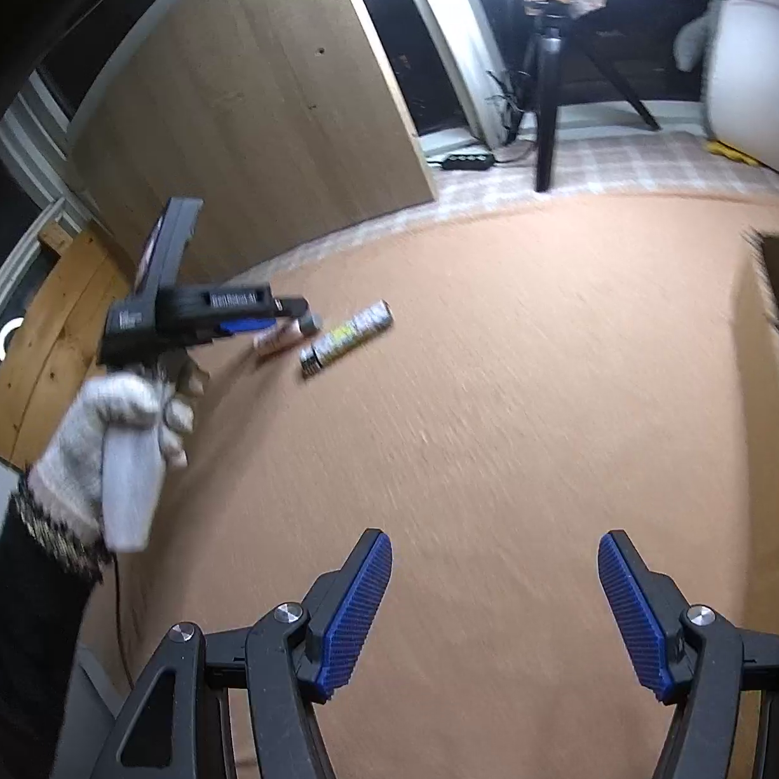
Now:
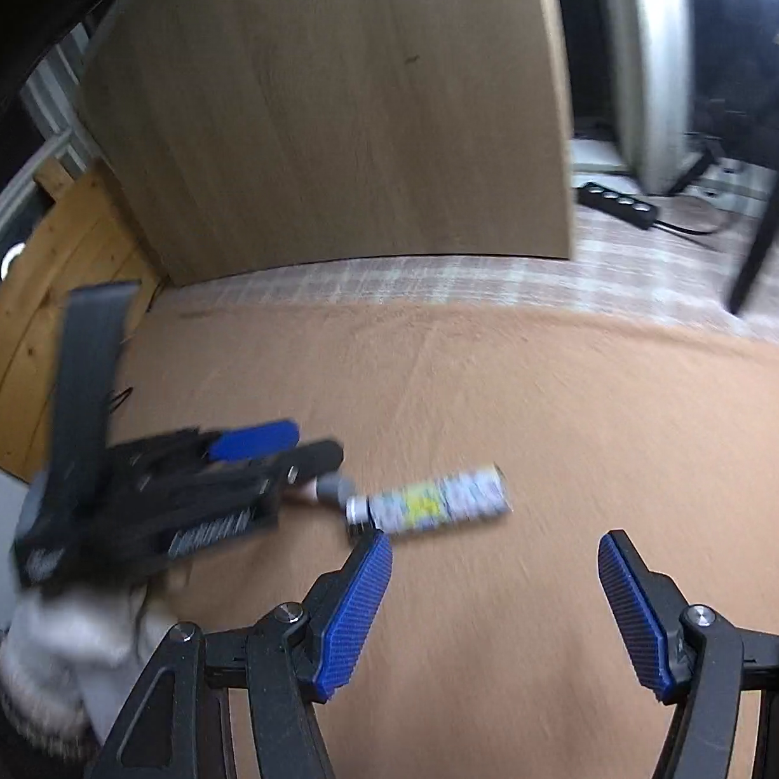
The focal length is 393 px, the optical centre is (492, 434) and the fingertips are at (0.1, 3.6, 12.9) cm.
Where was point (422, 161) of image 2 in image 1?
[330, 165]
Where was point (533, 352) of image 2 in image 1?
[409, 248]
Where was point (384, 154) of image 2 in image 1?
[306, 167]
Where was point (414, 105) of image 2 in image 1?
[318, 132]
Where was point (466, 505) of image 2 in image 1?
[366, 322]
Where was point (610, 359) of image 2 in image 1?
[453, 236]
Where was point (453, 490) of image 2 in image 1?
[359, 318]
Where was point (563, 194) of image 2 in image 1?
[416, 159]
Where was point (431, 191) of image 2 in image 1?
[340, 182]
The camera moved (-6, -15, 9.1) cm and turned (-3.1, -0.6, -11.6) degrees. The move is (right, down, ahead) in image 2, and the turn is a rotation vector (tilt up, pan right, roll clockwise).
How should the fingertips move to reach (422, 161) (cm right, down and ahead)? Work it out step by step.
In image 1: (330, 165)
Lens distortion: too large to triangulate
Depth by eye ≈ 21.9 cm
Right of the camera ≈ -4.8 cm
Down from the camera ≈ -18.7 cm
Offset = (right, down, depth) − fingertips = (-4.8, -18.7, 21.9) − (0.1, 3.6, 12.9) = (-4.9, -22.3, 9.0) cm
Would the fingertips close on that exact spot? no
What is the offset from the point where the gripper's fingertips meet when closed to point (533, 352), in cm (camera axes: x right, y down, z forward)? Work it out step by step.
In image 1: (409, 248)
Lens distortion: too large to triangulate
Depth by eye ≈ 22.2 cm
Right of the camera = (x − centre x) × depth ÷ focal length = (533 − 492) × 22.2 ÷ 393 = 2.3 cm
Down from the camera = (y − centre y) × depth ÷ focal length = (352 − 434) × 22.2 ÷ 393 = -4.6 cm
Offset = (right, down, depth) − fingertips = (2.3, -4.6, 22.2) − (0.1, 3.6, 12.9) = (2.2, -8.2, 9.3) cm
Would the fingertips close on that exact spot? no
